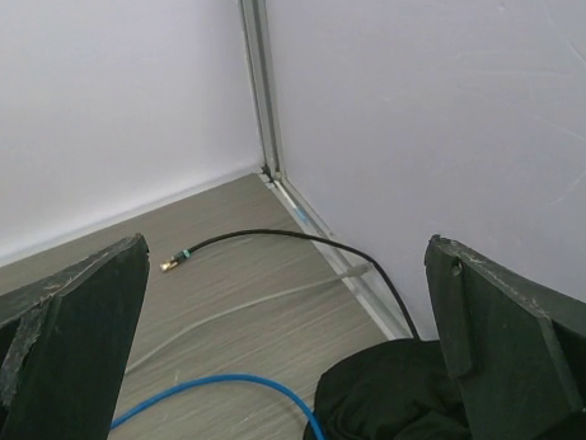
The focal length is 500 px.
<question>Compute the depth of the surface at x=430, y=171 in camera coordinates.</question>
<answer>0.473 metres or so.</answer>
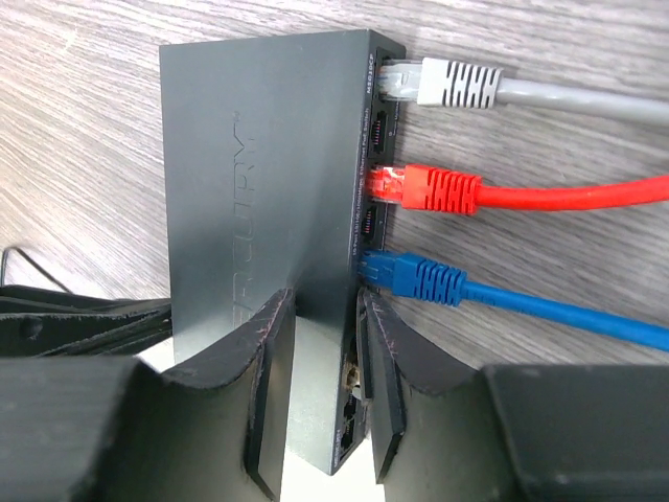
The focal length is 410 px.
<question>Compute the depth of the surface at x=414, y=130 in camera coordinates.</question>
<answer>0.139 metres or so.</answer>
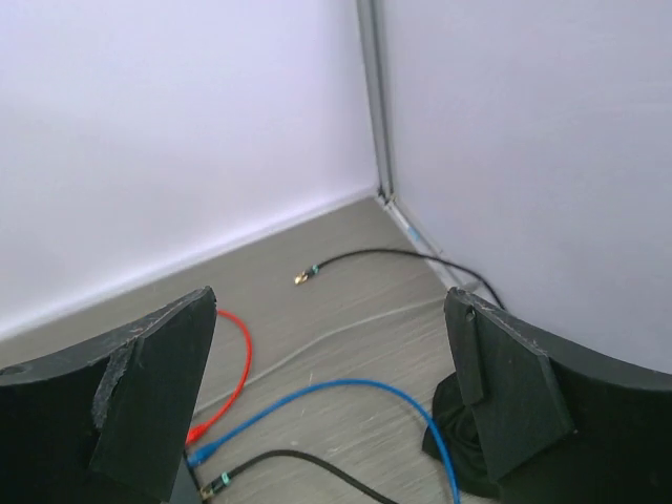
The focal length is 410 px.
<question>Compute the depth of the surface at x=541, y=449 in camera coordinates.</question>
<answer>0.083 metres or so.</answer>
